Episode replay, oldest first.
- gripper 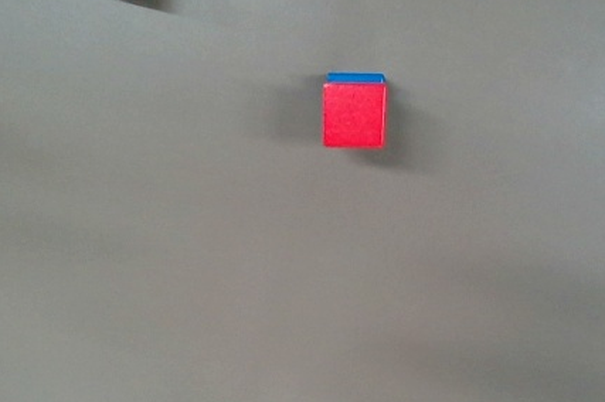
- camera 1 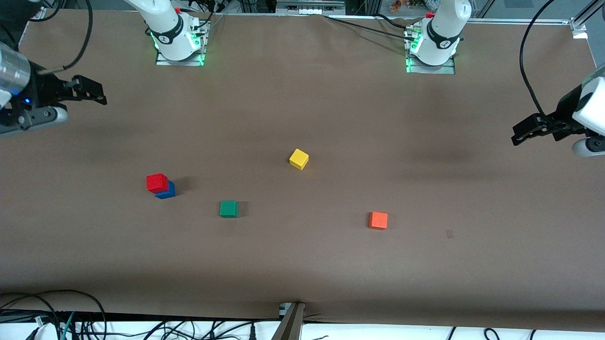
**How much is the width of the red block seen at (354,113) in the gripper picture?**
About 0.049 m

